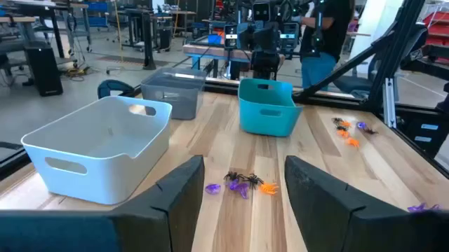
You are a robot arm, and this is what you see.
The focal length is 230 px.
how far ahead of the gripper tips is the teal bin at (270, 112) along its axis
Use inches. The teal bin at (270, 112) is 14.4 inches ahead.
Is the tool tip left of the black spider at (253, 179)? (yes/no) Yes.
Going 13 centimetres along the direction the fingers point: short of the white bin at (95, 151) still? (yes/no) Yes.
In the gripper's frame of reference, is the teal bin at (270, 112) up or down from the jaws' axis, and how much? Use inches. Move 3.0 inches down.
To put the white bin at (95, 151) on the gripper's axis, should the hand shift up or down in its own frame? Move the gripper down.
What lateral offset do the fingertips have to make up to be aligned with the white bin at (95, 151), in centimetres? It comes to 24.6 centimetres to the left.
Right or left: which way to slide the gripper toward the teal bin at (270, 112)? right
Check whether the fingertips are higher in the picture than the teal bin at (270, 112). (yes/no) No.
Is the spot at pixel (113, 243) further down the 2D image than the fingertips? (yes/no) Yes.
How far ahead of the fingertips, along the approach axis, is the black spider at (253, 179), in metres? The black spider at (253, 179): 0.225 metres.
